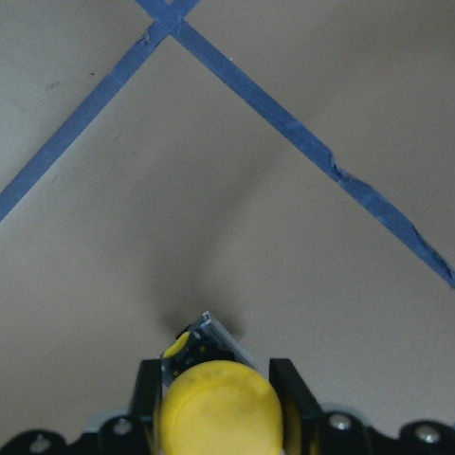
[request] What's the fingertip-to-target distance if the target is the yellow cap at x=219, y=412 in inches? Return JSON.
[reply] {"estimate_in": 0.9}
